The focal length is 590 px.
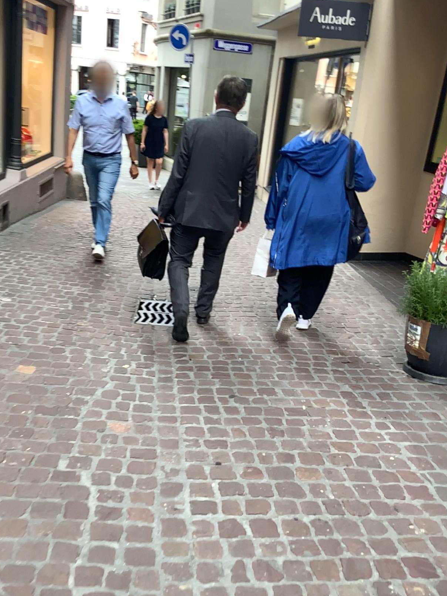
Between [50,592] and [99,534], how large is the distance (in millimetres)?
295

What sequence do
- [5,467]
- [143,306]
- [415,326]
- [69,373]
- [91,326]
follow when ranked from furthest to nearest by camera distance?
[143,306] > [91,326] > [415,326] > [69,373] > [5,467]

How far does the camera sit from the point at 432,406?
316cm

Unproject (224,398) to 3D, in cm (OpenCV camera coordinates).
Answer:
(0, 52, 307)

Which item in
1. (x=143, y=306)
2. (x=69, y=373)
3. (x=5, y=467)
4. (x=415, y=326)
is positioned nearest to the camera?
(x=5, y=467)

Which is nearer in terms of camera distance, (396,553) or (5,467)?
(396,553)

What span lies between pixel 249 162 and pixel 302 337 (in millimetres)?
1224

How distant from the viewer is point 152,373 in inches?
129

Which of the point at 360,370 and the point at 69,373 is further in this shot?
the point at 360,370

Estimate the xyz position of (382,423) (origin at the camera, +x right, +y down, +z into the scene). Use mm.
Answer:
(786, 620, 2922)

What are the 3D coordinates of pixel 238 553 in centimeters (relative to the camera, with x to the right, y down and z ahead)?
(5, 84, 194)

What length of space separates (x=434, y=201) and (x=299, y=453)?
226 centimetres

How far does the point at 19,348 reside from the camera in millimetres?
3327

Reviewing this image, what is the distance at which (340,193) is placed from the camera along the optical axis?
3.71m

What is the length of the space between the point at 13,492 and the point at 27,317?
74.1 inches

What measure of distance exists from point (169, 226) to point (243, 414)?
1.41m

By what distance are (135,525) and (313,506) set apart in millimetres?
672

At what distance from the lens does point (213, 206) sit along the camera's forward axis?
12.0 ft

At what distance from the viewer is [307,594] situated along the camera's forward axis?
179 cm

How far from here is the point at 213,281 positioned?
13.1 feet

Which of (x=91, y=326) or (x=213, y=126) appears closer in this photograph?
(x=213, y=126)

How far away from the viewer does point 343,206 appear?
3730mm

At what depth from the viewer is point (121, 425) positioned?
2664 mm
